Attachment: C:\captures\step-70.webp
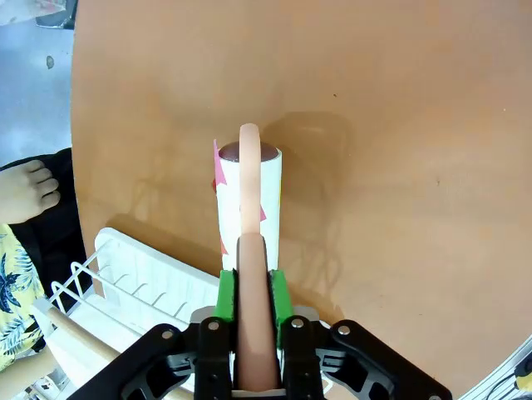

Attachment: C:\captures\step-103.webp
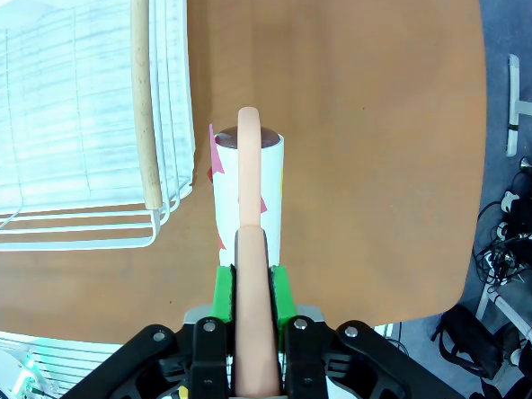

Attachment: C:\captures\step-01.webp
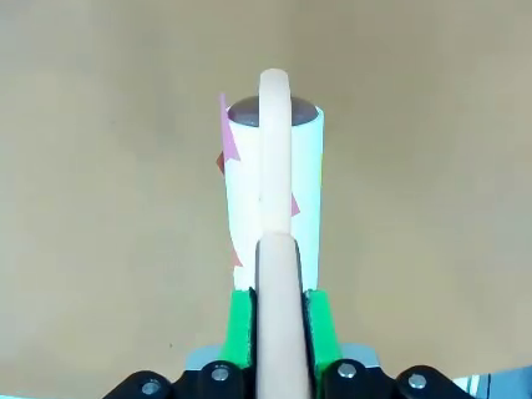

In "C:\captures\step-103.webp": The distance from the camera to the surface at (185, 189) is 36.5 cm.
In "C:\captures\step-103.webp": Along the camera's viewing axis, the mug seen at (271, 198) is 17.5 cm out.
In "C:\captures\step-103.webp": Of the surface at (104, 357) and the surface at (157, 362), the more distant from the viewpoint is the surface at (104, 357).
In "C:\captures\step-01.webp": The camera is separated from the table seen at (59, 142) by 37.4 cm.
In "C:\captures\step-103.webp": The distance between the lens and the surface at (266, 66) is 33.5 cm.
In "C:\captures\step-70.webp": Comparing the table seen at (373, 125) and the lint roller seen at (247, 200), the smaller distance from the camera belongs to the lint roller.
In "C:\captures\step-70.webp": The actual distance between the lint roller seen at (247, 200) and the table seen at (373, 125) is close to 10.6 cm.
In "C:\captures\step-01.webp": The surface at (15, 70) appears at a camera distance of 35.5 cm.
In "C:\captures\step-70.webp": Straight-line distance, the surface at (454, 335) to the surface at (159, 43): 40.2 cm.
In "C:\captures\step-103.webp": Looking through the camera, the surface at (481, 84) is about 34.6 cm away.
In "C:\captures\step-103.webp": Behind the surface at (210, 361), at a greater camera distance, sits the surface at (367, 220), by 31.0 cm.
